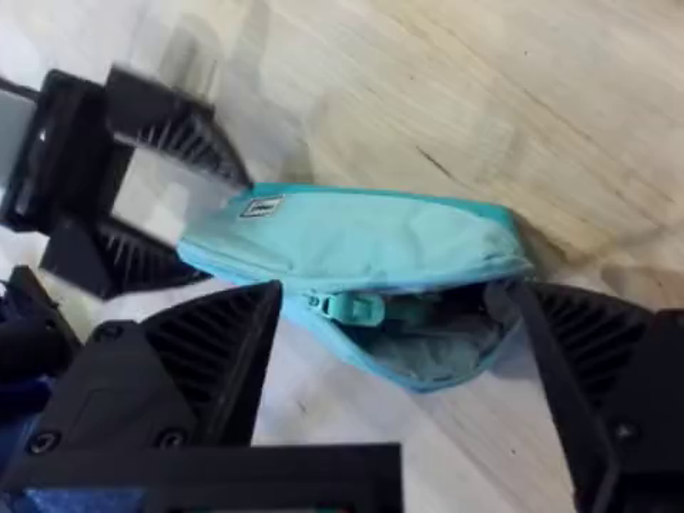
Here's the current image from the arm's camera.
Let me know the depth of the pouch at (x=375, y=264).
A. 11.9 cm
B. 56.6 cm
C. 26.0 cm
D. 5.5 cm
C. 26.0 cm

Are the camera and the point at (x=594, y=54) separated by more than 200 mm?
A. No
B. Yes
B. Yes

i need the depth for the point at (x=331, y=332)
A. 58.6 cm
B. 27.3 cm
B. 27.3 cm

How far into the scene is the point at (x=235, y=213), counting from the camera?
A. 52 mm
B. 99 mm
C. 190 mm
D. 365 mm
D. 365 mm

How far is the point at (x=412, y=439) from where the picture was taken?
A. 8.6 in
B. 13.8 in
B. 13.8 in

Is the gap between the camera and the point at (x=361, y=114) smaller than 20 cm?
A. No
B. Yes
A. No

